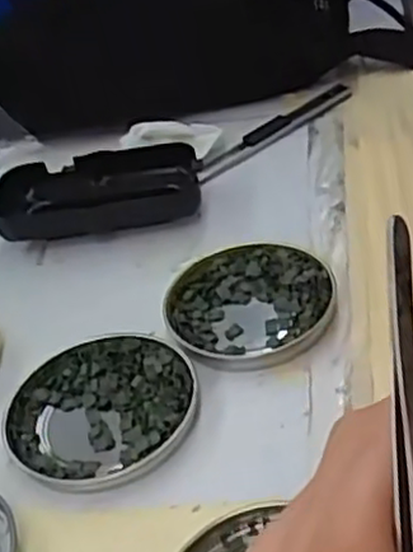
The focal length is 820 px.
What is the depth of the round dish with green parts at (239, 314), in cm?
38.4
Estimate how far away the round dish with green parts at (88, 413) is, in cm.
34.3
